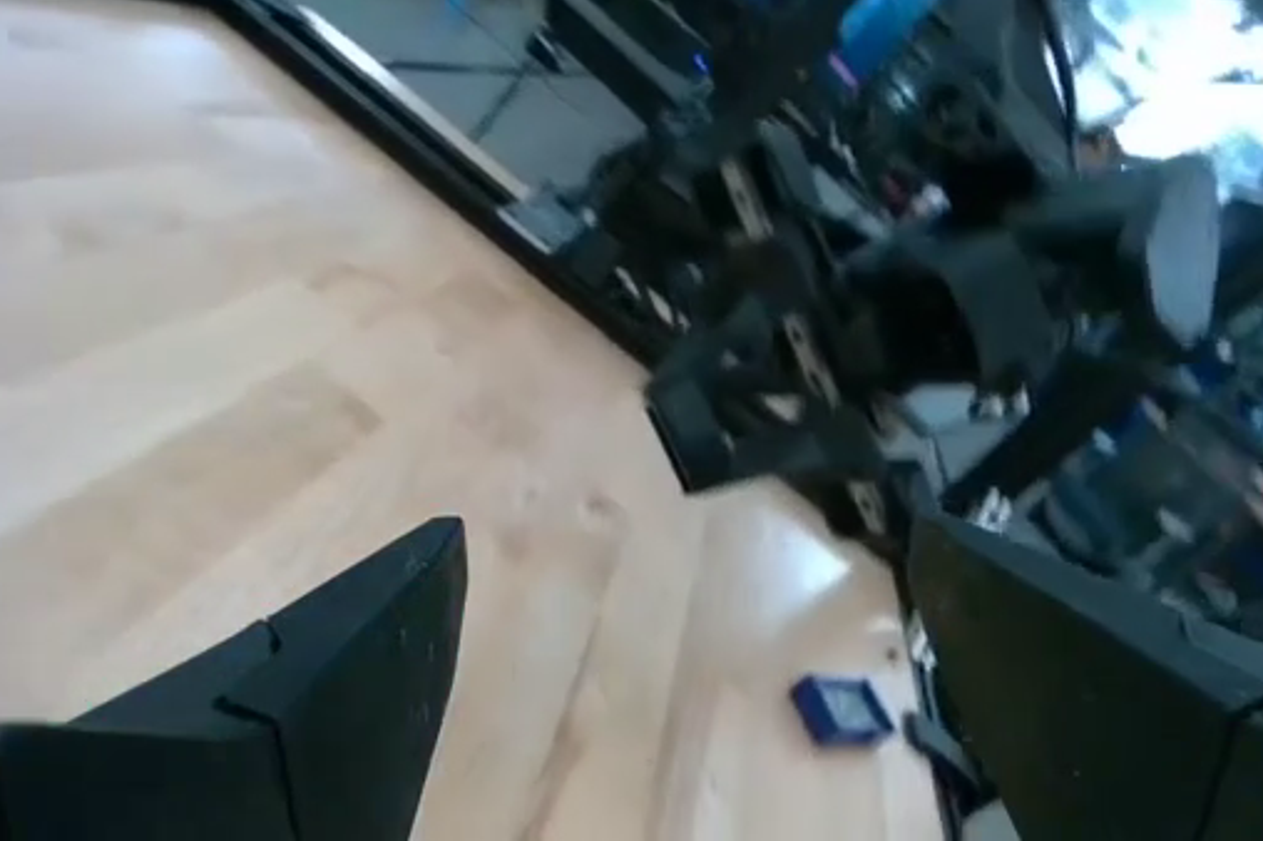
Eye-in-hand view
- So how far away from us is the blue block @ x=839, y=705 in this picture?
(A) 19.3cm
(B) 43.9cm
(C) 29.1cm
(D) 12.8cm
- (B) 43.9cm
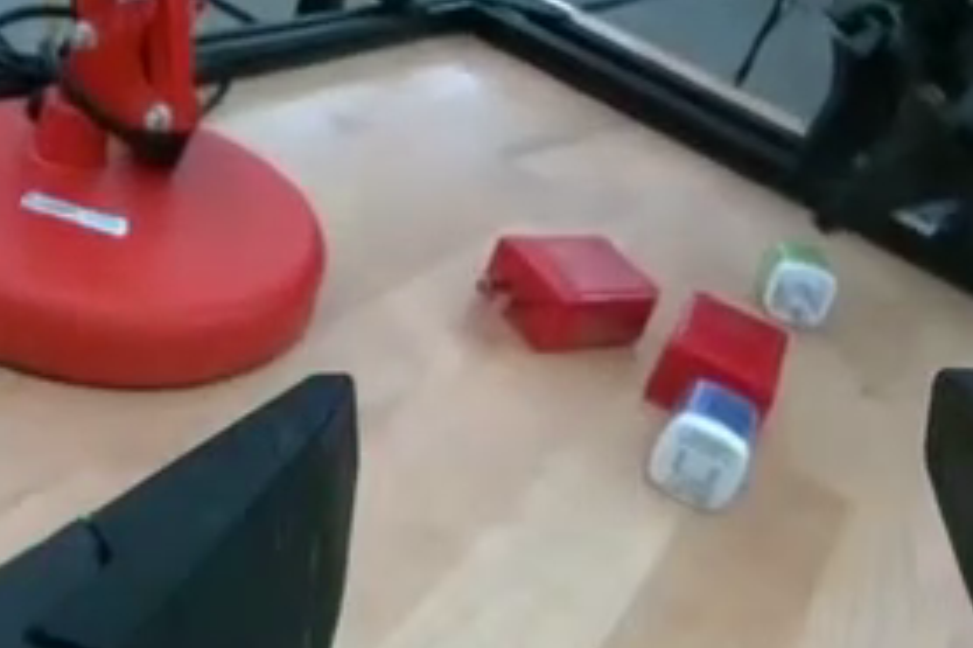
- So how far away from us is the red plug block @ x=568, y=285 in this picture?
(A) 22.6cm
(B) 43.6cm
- (B) 43.6cm
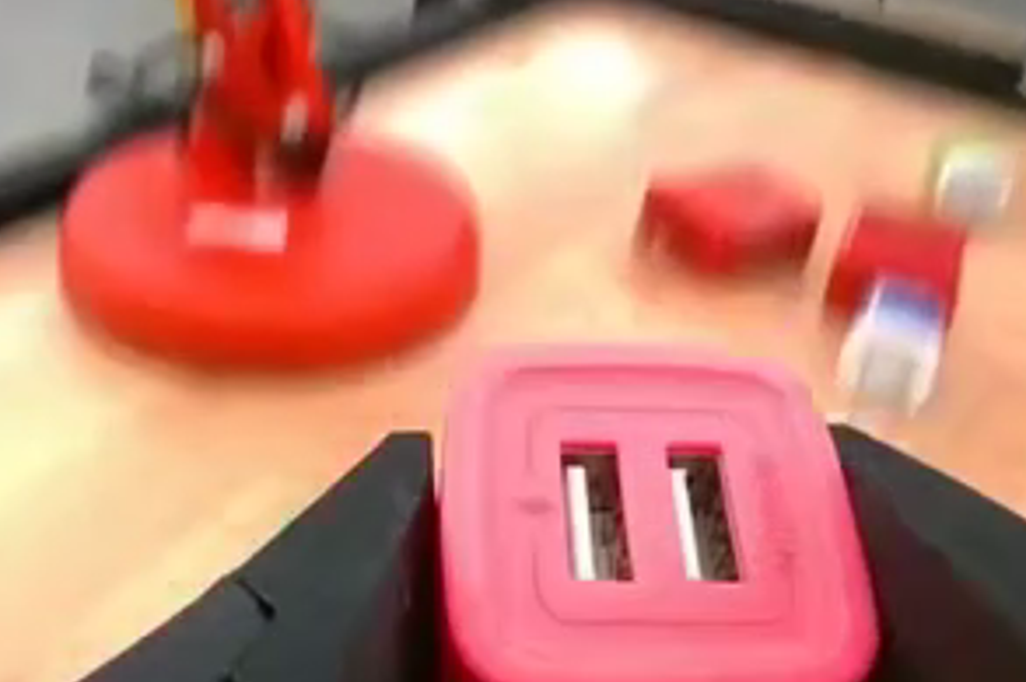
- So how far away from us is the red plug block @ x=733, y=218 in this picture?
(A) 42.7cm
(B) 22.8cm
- (A) 42.7cm
